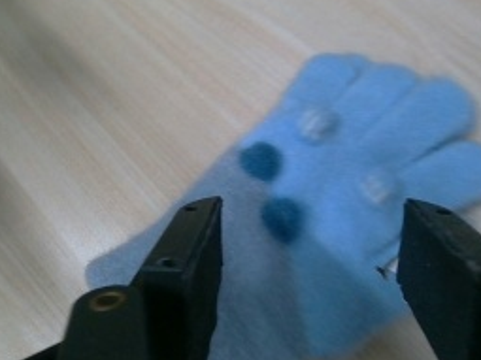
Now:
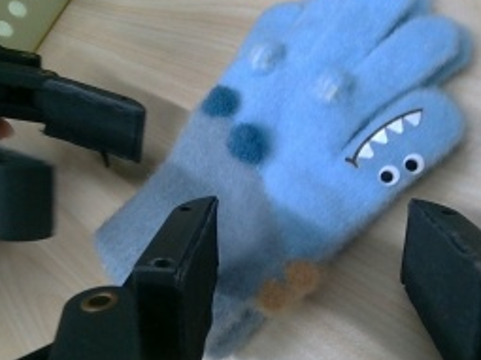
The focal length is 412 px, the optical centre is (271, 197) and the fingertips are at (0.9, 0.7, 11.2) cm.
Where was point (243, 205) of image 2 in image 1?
[265, 280]
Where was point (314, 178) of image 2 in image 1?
[346, 275]
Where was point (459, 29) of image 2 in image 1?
out of view
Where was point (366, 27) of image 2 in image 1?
[421, 133]
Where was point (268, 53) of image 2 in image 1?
[323, 125]
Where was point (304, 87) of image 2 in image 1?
[352, 176]
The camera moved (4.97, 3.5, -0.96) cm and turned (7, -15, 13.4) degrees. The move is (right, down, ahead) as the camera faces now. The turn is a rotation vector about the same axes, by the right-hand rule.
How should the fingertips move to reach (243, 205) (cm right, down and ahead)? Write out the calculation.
Same point in image 1: (265, 280)
Lens distortion: small
Corrected for the turn = (265, 280) rotated by (-7, 15, -13.4) degrees = (403, 324)
Shift in x = 403 − 243 = 160 px
Pixels from centre = 403 − 271 = 132 px
Depth = (focal length × move right − pixels from centre × move ahead) ÷ shift = (412 × 4.97 − 132 × (-0.96)) ÷ 160 = (2047.64 − (-126.72)) ÷ 160 = 2174.36 ÷ 160 = 13.6 cm
Right of the camera = (x − centre x) × depth ÷ focal length = (243 − 271) × 13.6 ÷ 412 = -0.9 cm
Down from the camera = (y − centre y) × depth ÷ focal length = (205 − 197) × 13.6 ÷ 412 = 0.3 cm
Offset = (right, down, depth) − fingertips = (-0.9, 0.3, 13.6) − (0.9, 0.7, 11.2) = (-1.8, -0.4, 2.4) cm
Is that point where the fingertips would close? no
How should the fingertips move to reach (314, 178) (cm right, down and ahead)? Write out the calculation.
Same point in image 1: (346, 275)
Lens distortion: small
Corrected for the turn = (346, 275) rotated by (-7, 15, -13.4) degrees = (495, 303)
Shift in x = 495 − 314 = 181 px
Pixels from centre = 495 − 271 = 224 px
Depth = (focal length × move right − pixels from centre × move ahead) ÷ shift = (412 × 4.97 − 224 × (-0.96)) ÷ 181 = (2047.64 − (-215.04)) ÷ 181 = 2262.68 ÷ 181 = 12.5 cm
Right of the camera = (x − centre x) × depth ÷ focal length = (314 − 271) × 12.5 ÷ 412 = 1.3 cm
Down from the camera = (y − centre y) × depth ÷ focal length = (178 − 197) × 12.5 ÷ 412 = -0.6 cm
Offset = (right, down, depth) − fingertips = (1.3, -0.6, 12.5) − (0.9, 0.7, 11.2) = (0.4, -1.3, 1.3) cm
Is that point where the fingertips would close? no
